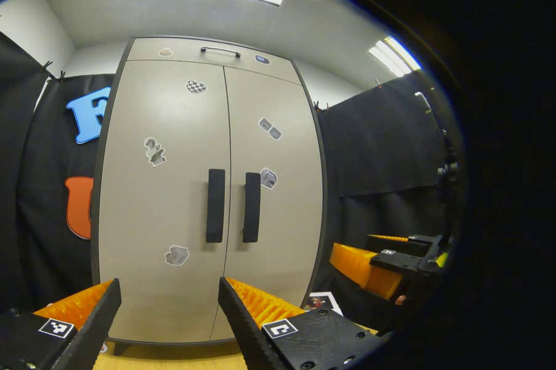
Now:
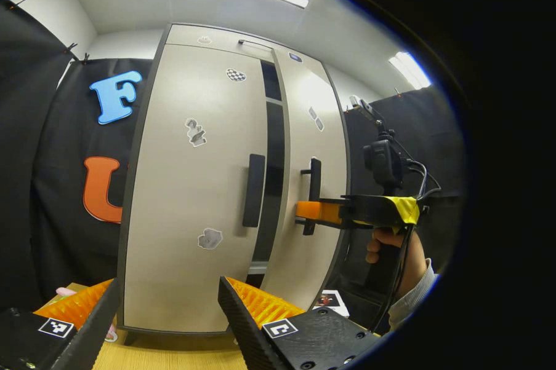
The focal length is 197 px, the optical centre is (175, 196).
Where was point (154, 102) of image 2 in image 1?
[114, 123]
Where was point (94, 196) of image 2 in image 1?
[76, 216]
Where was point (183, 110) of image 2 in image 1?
[142, 129]
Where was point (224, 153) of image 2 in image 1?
[184, 170]
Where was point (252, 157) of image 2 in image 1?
[211, 171]
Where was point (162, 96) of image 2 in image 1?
[121, 116]
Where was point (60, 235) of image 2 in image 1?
[48, 253]
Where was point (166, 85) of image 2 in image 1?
[125, 104]
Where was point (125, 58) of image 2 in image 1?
[100, 73]
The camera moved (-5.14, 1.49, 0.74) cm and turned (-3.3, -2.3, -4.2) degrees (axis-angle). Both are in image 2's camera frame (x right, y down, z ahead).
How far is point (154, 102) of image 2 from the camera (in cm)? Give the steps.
Match in image 1: (114, 123)
Lens distortion: too large to triangulate
Estimated depth ~ 32.3 cm
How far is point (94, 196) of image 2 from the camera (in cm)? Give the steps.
Match in image 1: (76, 216)
Lens distortion: too large to triangulate
Estimated depth ~ 72.2 cm
